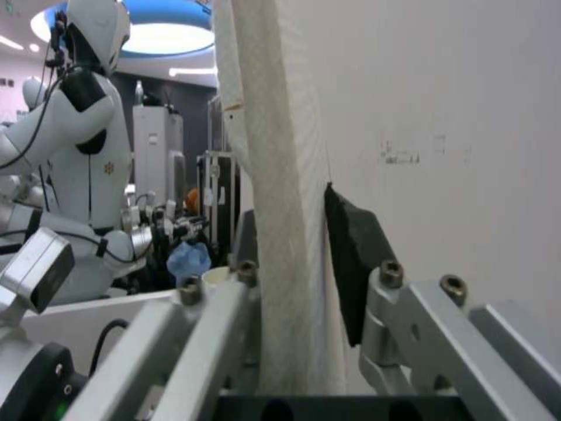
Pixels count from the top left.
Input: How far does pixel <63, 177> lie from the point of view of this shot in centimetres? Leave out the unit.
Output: 83.0
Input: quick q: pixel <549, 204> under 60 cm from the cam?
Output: Yes.
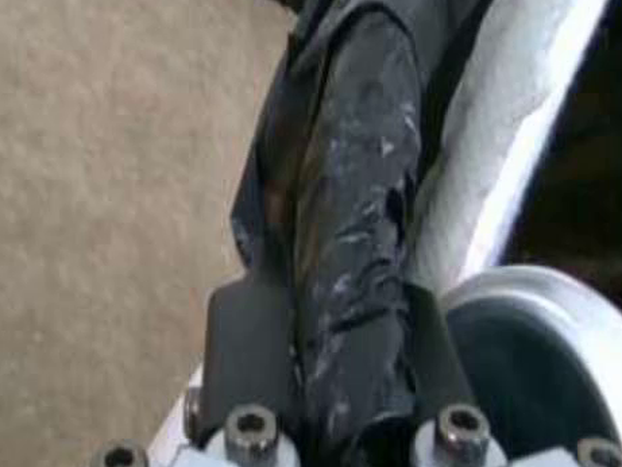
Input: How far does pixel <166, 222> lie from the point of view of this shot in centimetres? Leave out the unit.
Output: 56.9
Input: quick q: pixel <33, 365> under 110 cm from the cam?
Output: Yes.
